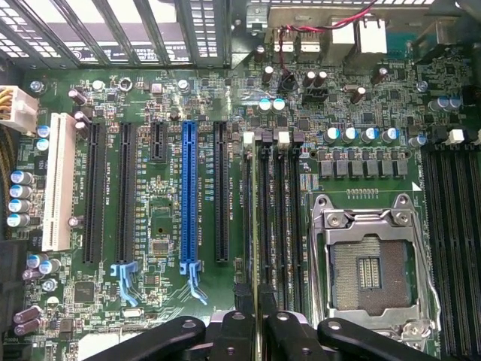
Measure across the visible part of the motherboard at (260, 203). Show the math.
Real span ≈ 26.5 cm
Edges: (29, 206), (425, 201)
Apparent span = √((425 - 29)² + (206 - 201)²) = 396 px
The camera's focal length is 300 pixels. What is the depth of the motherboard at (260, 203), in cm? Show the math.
Distance = focal length × real span / apparent span = 300 × 26.5 / 396 = 20.1 cm
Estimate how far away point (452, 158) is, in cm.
20.3
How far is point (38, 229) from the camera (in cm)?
18.9
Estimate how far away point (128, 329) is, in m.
0.184
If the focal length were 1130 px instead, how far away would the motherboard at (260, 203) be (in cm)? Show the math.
Distance = focal length × real span / apparent span = 1130 × 26.5 / 396 = 75.6 cm
